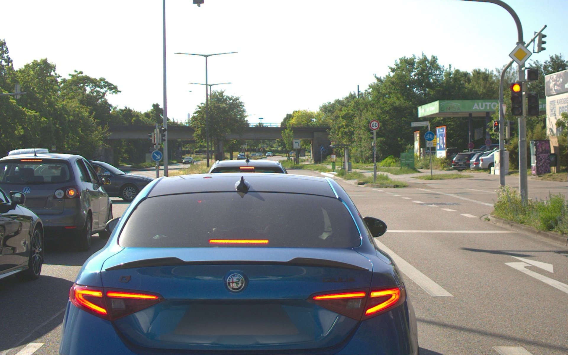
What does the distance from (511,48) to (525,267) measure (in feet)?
36.2

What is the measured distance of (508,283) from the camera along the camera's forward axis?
12.7 meters

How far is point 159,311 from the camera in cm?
476

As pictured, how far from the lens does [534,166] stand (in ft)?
205

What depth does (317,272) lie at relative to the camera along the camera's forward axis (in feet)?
15.1

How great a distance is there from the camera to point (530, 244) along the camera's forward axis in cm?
1858

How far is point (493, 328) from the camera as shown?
363 inches

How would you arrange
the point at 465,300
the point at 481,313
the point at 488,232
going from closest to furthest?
the point at 481,313
the point at 465,300
the point at 488,232

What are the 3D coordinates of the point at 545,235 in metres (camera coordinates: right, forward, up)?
(5.20, 19.98, -1.20)

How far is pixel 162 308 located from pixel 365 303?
0.93m

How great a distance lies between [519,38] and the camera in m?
24.6

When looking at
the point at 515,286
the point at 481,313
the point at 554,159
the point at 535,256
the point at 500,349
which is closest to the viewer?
the point at 500,349

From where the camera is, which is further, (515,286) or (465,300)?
(515,286)

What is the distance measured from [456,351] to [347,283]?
3.70 metres

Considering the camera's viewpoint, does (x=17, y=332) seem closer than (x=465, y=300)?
Yes

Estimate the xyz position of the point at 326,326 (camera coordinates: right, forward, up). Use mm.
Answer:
(201, 4595, -686)

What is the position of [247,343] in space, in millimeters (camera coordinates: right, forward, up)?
(-158, 4587, -761)

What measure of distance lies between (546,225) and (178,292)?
1724 centimetres

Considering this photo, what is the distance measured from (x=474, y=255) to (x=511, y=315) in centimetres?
628

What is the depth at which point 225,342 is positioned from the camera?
464 centimetres

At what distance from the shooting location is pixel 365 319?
464 cm

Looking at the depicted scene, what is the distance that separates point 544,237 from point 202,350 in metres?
16.3

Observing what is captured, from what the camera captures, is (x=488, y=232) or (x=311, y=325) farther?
(x=488, y=232)
